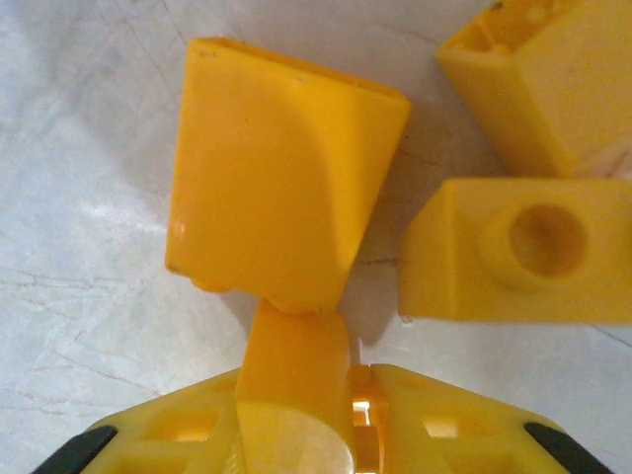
Is there a yellow lego in view?

Yes.

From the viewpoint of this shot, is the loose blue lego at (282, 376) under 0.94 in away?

I can't see the loose blue lego here.

